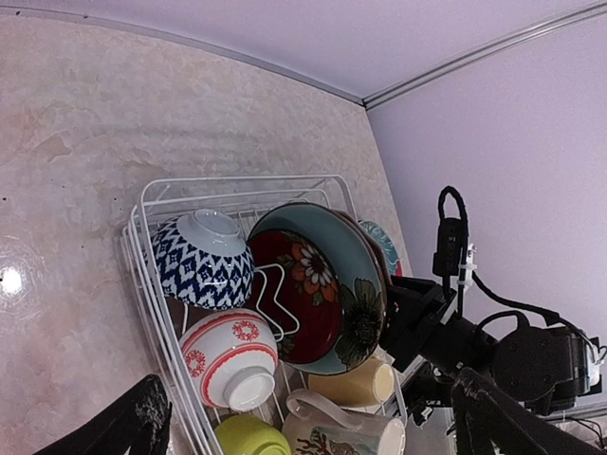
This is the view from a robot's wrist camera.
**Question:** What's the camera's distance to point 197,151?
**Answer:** 0.433 meters

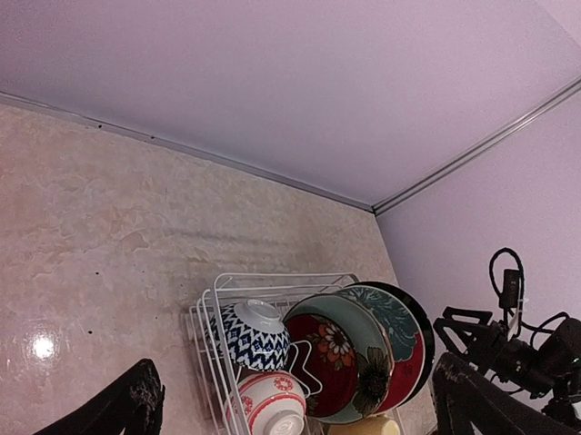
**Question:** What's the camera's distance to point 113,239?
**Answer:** 0.396 meters

